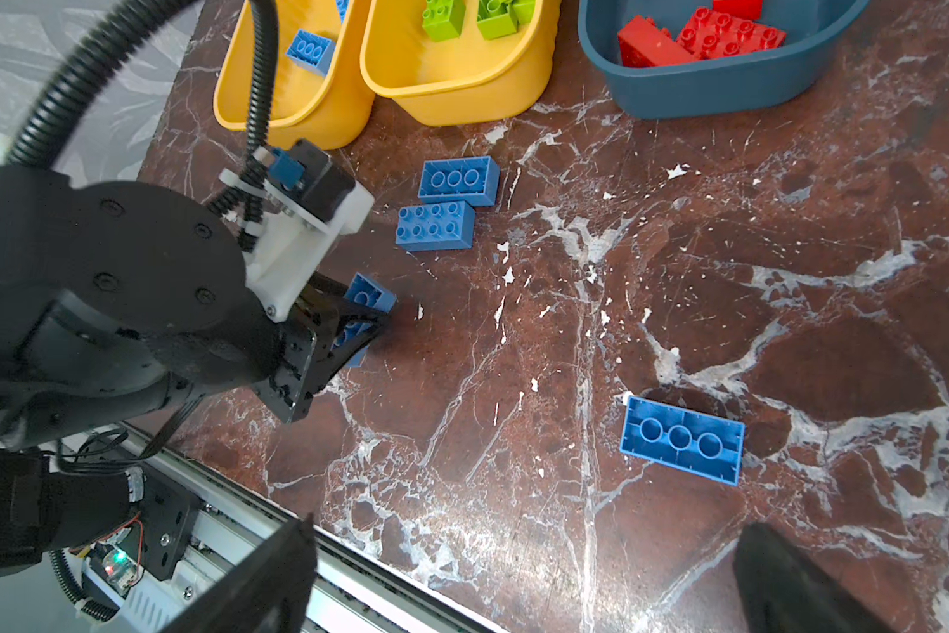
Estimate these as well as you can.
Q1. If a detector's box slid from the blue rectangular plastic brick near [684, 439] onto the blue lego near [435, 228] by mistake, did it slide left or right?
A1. left

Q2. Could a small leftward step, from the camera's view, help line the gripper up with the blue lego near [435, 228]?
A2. yes

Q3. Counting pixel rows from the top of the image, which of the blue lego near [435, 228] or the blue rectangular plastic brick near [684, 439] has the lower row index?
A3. the blue lego

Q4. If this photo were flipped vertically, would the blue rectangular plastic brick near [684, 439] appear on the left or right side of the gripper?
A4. right

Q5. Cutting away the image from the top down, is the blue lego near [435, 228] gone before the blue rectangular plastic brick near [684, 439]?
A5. yes

